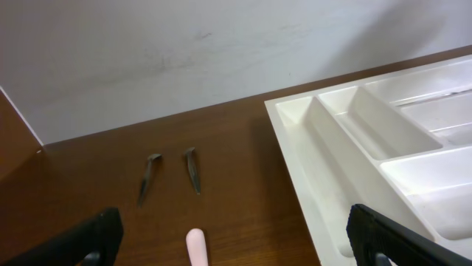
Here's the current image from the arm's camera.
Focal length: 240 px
Straight-line range from the fingertips to the slim metal utensil at (156,155): 16.0 inches.
